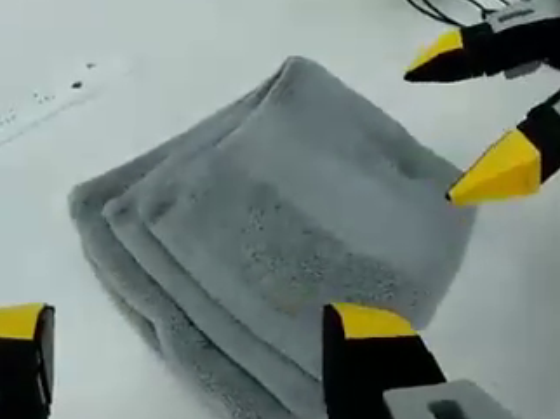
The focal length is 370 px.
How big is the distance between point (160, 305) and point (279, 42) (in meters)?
0.297

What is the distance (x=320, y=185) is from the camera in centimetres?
20.3

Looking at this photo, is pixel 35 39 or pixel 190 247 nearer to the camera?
pixel 190 247

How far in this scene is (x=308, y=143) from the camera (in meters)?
0.213

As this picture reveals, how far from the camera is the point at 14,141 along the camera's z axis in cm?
23.9

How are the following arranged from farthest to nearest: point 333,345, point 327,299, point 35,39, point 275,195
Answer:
point 35,39, point 275,195, point 327,299, point 333,345

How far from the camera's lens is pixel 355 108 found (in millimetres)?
225

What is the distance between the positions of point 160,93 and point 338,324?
25.6 cm

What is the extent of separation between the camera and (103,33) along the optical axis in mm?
345

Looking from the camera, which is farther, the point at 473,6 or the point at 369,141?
the point at 473,6

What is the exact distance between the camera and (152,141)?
0.840ft

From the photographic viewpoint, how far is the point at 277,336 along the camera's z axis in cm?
15.4

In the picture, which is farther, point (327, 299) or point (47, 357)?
point (327, 299)

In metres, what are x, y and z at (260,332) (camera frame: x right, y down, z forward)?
(-0.007, 0.054, 0.155)

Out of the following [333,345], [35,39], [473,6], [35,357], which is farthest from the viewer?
[473,6]

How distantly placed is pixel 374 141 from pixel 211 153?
0.321 feet

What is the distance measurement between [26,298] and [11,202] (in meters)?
0.078

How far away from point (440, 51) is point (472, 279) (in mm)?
142

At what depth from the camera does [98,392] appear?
155 mm

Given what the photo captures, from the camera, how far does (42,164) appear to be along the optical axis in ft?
0.758

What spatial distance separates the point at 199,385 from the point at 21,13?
1.758 feet

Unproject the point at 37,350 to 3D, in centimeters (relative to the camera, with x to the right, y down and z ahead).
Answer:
(-5.7, 3.9, 7.4)

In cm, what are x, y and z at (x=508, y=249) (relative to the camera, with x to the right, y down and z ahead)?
(16.9, 3.7, 23.3)
